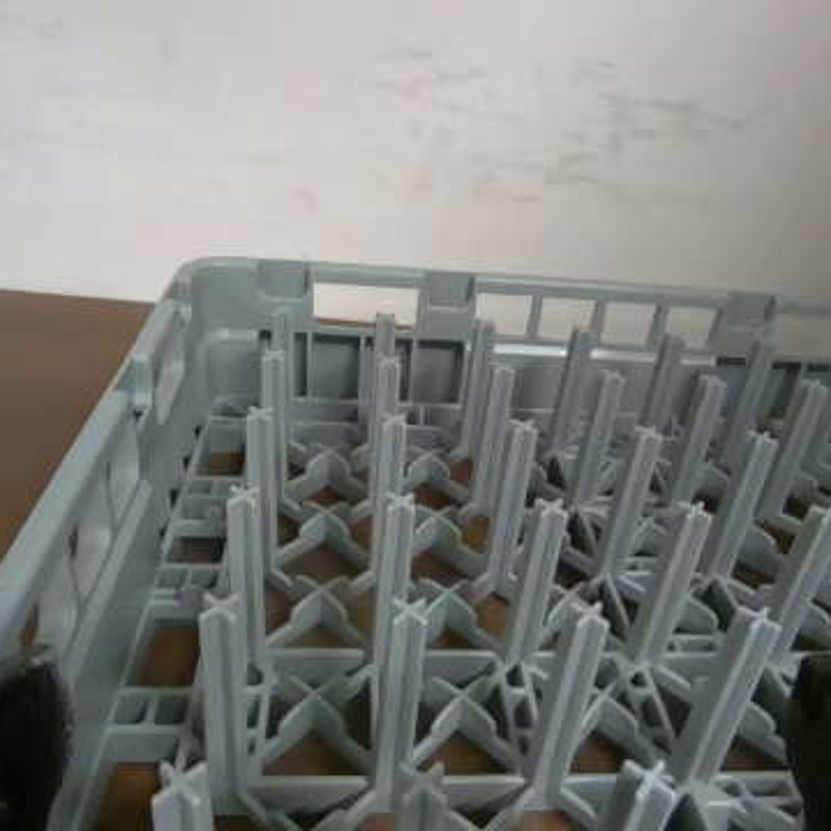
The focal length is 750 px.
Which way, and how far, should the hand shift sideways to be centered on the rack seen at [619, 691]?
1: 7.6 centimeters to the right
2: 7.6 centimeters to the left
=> 1
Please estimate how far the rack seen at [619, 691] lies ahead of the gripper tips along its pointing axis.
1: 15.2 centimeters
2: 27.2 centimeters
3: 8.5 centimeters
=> 1
